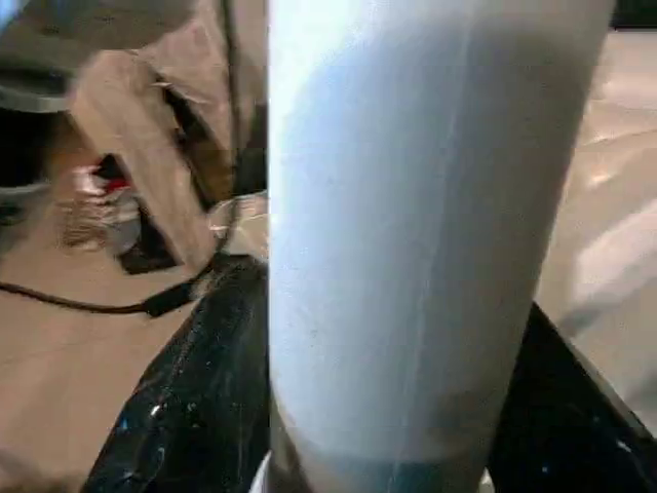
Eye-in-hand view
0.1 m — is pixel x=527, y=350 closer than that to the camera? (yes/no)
yes

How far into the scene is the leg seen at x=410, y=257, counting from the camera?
0.052 m

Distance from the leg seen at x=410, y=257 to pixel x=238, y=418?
0.039 m

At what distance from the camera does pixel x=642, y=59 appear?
0.401 m

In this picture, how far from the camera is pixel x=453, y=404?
0.063 m

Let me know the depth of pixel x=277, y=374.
0.068 m

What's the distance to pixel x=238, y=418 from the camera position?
0.065 m

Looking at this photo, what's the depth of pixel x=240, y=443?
0.066 m

